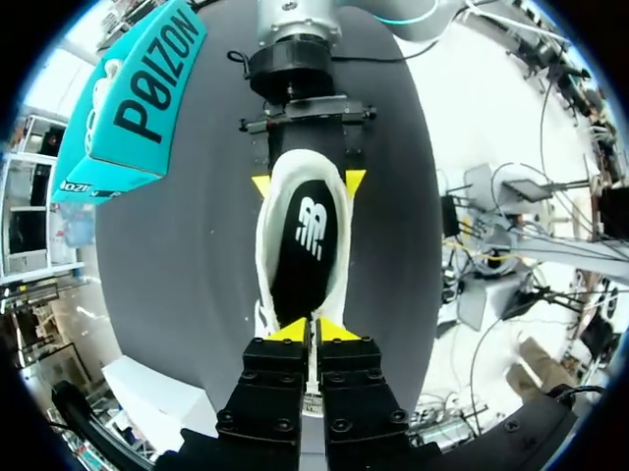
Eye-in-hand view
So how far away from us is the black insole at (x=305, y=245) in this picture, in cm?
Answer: Roughly 21.2 centimeters
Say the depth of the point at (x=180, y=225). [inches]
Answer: Roughly 10.4 inches
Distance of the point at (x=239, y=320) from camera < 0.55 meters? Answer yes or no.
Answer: Yes
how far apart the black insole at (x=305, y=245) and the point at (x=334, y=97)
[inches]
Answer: Roughly 6.1 inches
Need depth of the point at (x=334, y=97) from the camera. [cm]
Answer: Roughly 16.8 centimeters
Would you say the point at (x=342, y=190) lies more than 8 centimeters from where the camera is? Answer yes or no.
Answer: Yes
